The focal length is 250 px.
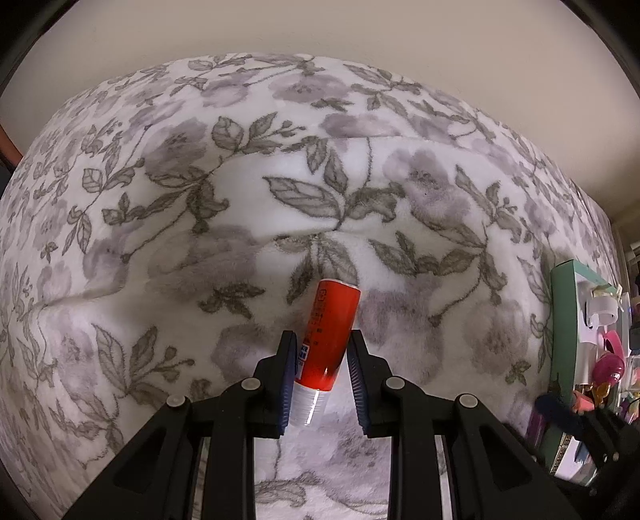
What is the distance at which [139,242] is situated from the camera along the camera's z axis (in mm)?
134

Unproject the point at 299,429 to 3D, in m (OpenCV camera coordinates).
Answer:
(-0.011, 0.084, 0.115)

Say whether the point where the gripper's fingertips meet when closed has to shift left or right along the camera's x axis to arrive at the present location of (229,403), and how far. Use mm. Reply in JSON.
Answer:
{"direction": "left", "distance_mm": 29}

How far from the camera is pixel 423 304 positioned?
0.140m

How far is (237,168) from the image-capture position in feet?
0.506

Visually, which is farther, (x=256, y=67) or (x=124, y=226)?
(x=256, y=67)

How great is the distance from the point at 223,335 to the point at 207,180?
0.105 m

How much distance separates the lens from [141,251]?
0.435 feet

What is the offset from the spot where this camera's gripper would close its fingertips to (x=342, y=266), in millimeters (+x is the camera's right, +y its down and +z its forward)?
(14, -40, 11)

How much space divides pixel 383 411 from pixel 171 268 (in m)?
0.136

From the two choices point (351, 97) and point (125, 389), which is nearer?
point (125, 389)

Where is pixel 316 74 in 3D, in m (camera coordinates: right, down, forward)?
(-0.002, -0.214, 0.198)

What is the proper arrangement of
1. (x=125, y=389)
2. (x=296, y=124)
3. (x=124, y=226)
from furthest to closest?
1. (x=296, y=124)
2. (x=124, y=226)
3. (x=125, y=389)

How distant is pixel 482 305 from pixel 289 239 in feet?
0.455

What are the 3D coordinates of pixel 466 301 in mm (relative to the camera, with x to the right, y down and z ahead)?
(99, 18, 144)

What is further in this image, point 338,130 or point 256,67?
point 256,67

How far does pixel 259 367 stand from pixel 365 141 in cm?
16.9

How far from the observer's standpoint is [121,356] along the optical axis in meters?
0.112

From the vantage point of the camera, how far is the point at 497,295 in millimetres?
148

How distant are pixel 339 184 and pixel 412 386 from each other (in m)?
0.129

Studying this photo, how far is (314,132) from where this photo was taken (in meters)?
0.170

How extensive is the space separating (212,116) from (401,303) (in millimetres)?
215

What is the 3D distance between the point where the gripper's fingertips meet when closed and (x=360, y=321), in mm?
25

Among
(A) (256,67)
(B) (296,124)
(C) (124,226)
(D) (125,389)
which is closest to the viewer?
(D) (125,389)

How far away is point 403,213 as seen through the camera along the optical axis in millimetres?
155

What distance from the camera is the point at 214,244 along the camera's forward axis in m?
0.138

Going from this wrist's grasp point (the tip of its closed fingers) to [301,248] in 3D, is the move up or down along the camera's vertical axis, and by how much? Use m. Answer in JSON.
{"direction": "up", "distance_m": 0.050}
